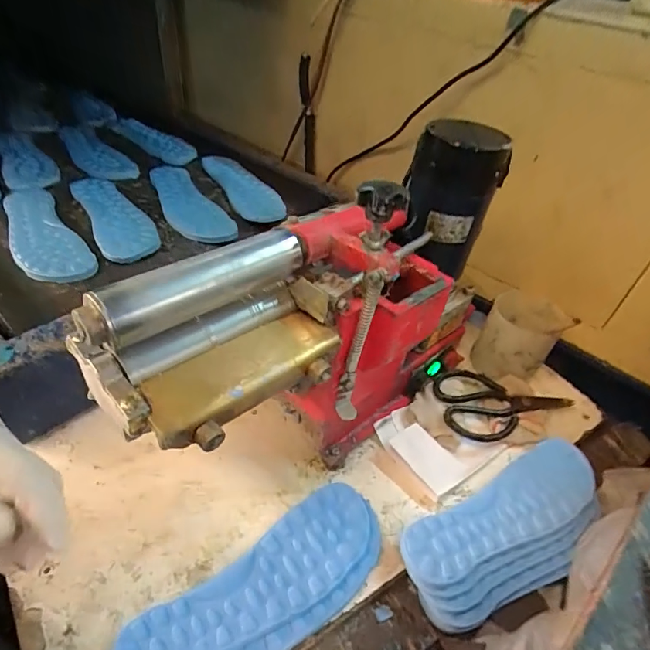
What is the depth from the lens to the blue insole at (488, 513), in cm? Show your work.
Opposite edges: (411, 576), (589, 463)
Real span across the line of sight ≈ 21.3 cm
Span in pixels = sqrt((589 - 411)^2 + (576 - 463)^2) = 211 px
Focal length ≈ 430 px
Distance = focal length * real span / span in pixels = 430 * 21.3 / 211 = 43.4 cm
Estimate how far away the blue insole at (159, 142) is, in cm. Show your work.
Opposite edges: (116, 120), (192, 161)
Real span across the line of sight ≈ 17.2 cm
Span in pixels = sqrt((192 - 116)^2 + (161 - 120)^2) = 86 px
Distance = focal length * real span / span in pixels = 430 * 17.2 / 86 = 86.0 cm
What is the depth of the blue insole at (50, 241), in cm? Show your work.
Opposite edges: (8, 194), (72, 283)
Real span across the line of sight ≈ 14.9 cm
Span in pixels = sqrt((72 - 8)^2 + (283 - 194)^2) = 110 px
Distance = focal length * real span / span in pixels = 430 * 14.9 / 110 = 58.2 cm
